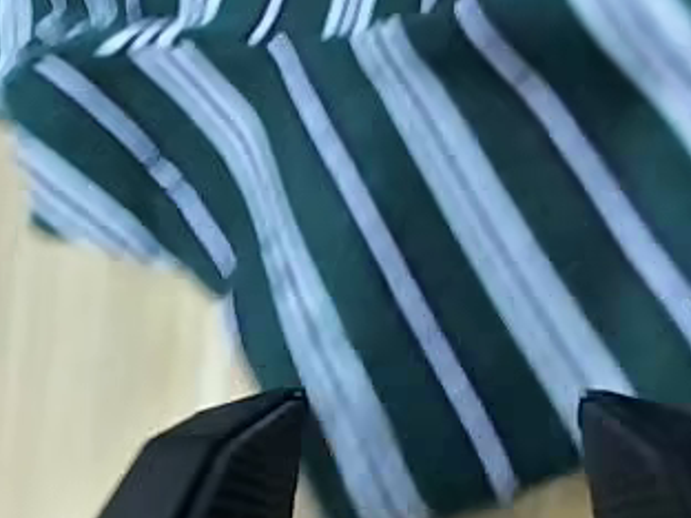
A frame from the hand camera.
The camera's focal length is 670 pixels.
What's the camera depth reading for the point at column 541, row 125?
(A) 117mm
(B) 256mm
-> A
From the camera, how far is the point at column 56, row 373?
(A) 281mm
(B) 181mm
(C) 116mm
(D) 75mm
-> B
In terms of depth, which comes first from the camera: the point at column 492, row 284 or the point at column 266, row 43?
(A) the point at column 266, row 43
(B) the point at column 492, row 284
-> B
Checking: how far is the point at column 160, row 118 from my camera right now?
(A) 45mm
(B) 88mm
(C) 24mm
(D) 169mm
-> D
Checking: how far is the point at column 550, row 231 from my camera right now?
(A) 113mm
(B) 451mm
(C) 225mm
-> A
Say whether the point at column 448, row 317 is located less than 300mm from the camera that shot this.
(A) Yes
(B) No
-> A
